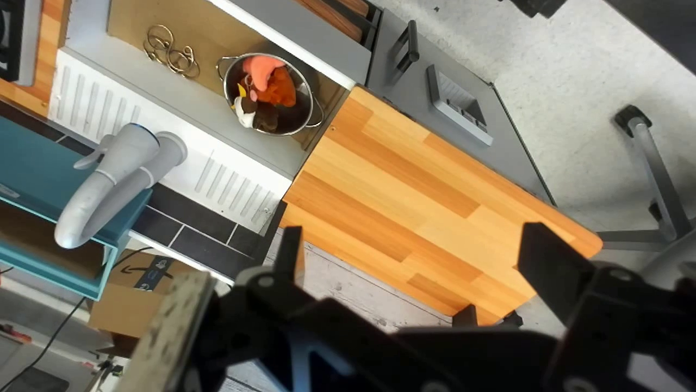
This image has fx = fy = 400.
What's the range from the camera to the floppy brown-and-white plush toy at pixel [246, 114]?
51.7 cm from the camera.
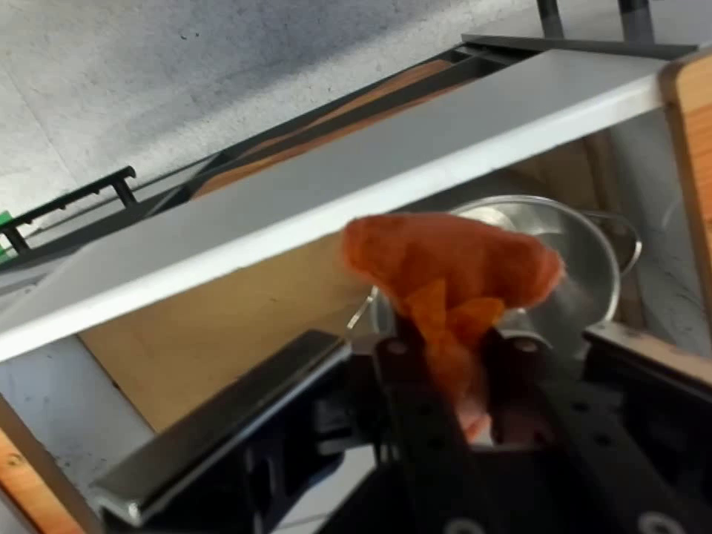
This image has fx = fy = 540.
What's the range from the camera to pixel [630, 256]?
28.8 cm from the camera.
